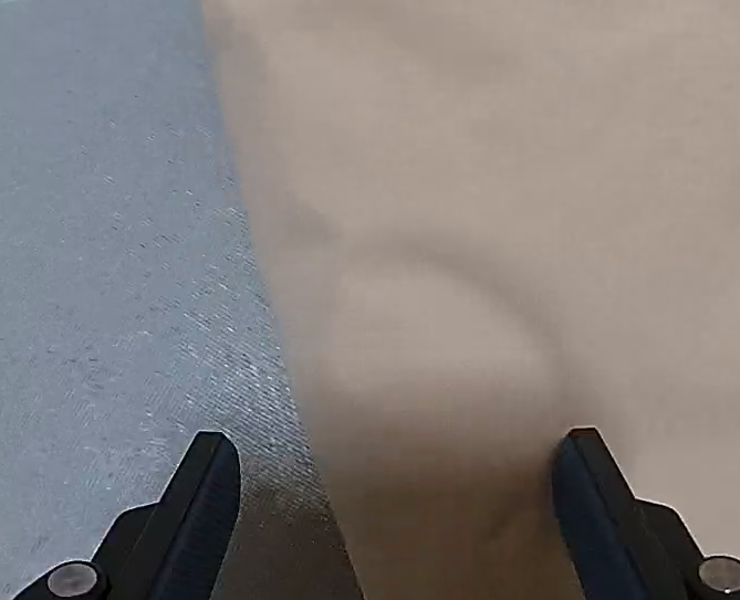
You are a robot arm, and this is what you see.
pixel (340, 17) depth (from camera):
14.0 centimeters
the large beige garment located at (543, 49) depth estimate:
13.7 centimeters
real distance pixel (340, 17) to the large beige garment located at (543, 49):
4.5 centimeters
far object pixel (59, 38) vs pixel (134, 435):
pixel (59, 38)
extra camera distance pixel (86, 309) compared to pixel (435, 187):
3.8 centimeters
pixel (532, 138) depth estimate:
13.5 centimeters
d(pixel (532, 138), pixel (134, 435)):
12.0 centimeters
